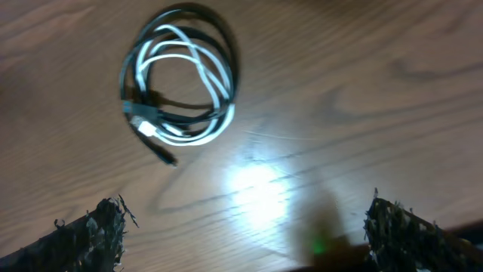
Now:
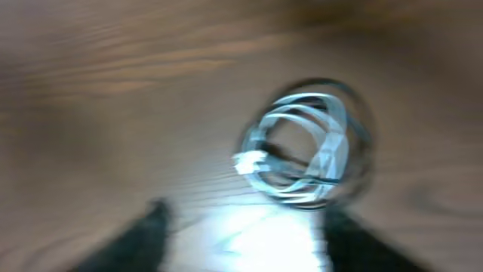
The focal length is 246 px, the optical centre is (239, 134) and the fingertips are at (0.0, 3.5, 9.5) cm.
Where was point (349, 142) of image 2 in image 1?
[220, 62]
